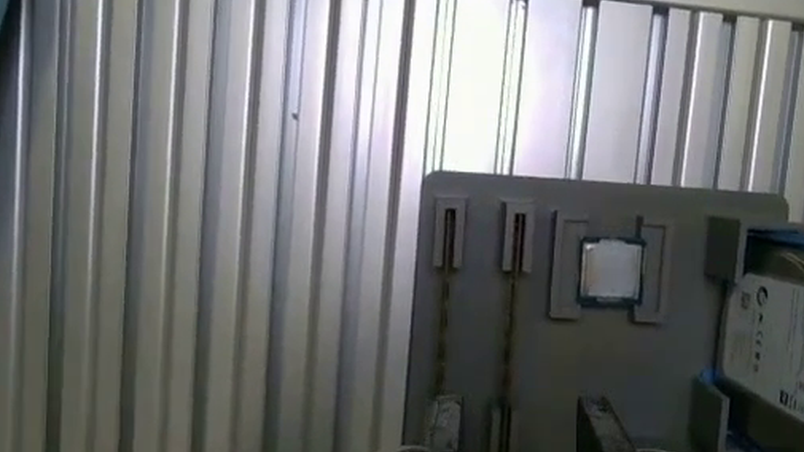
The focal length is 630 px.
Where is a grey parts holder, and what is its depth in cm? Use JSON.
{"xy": [508, 338], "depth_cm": 34.7}
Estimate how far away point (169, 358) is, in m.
0.350
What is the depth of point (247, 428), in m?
0.354
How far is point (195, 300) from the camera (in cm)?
34.6
